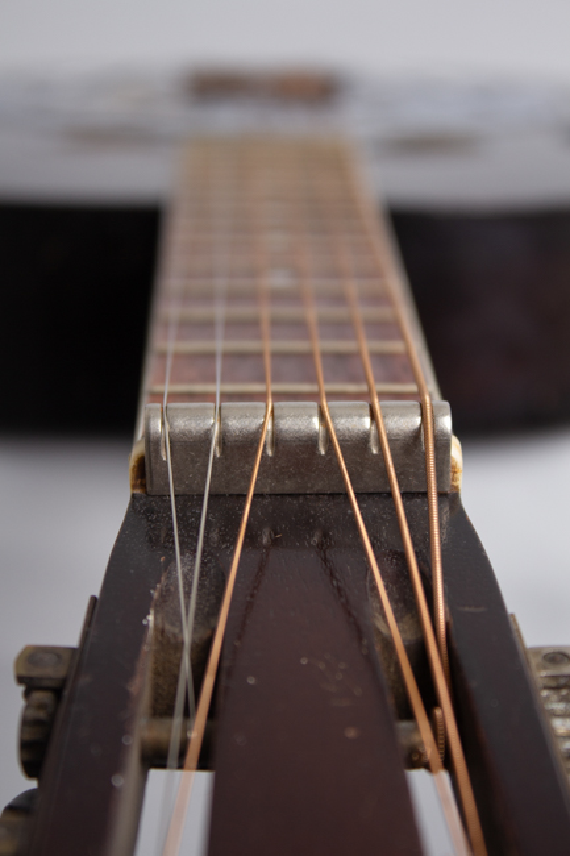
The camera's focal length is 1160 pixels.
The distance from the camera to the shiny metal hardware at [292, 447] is nineteen centimetres.
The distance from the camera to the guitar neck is thirty centimetres.
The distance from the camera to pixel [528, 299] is thirty-four centimetres.
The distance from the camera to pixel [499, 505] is thirty-five centimetres.
